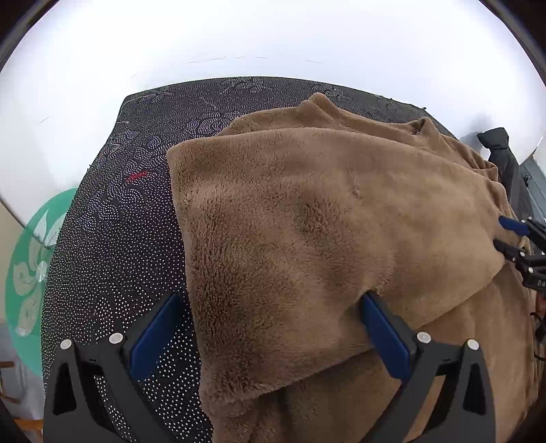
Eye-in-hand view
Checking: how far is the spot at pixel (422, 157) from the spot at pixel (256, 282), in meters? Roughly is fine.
0.19 meters

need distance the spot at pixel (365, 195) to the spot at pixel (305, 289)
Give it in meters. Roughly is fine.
0.07 meters

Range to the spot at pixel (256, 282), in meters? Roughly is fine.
0.09 meters

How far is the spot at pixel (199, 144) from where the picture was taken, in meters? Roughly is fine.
0.13 meters

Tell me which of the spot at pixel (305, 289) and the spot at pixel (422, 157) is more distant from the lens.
the spot at pixel (422, 157)

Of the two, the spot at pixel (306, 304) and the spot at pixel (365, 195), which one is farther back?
the spot at pixel (365, 195)

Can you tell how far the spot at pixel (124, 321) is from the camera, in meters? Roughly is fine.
0.10 meters

